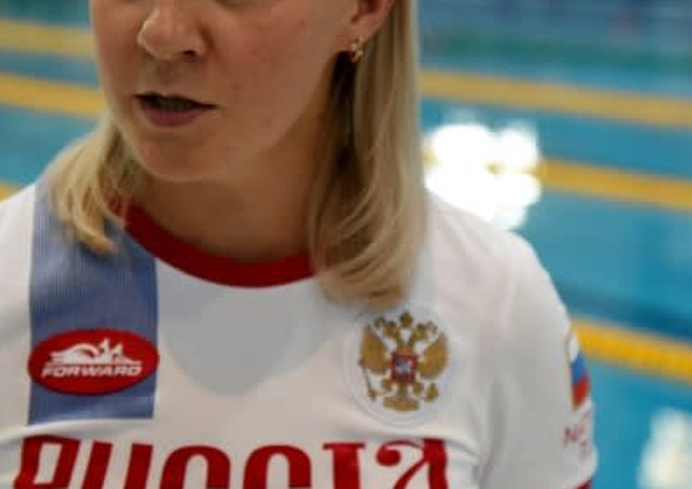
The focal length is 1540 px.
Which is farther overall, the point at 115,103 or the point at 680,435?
the point at 680,435

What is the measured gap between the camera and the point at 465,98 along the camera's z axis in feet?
29.7

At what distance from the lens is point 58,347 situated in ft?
4.50

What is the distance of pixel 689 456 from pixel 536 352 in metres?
2.62

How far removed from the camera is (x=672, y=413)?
14.0 feet

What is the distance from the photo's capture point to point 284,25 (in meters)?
1.29

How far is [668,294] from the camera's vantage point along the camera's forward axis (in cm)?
530

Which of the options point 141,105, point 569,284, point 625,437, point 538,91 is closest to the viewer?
point 141,105

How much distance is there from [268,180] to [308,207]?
0.16 ft

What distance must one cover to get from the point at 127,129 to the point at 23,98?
806 cm

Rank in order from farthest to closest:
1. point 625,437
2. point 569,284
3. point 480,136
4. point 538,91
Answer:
point 538,91 > point 480,136 > point 569,284 > point 625,437

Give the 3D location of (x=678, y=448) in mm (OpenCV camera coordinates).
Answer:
(845, 516, 4024)

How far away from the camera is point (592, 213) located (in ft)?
21.2

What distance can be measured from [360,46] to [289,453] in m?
0.38

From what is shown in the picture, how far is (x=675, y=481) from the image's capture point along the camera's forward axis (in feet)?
12.5

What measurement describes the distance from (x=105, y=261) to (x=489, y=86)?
820 centimetres

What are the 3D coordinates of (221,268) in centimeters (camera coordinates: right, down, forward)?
(-11, 2, 141)

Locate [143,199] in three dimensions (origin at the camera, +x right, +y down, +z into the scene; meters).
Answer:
(-0.19, -0.04, 1.44)

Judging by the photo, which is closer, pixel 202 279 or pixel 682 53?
pixel 202 279

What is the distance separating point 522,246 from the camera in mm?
1533

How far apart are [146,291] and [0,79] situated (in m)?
8.76

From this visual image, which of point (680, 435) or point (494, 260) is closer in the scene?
point (494, 260)

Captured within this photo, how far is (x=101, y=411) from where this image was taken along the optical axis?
136 centimetres
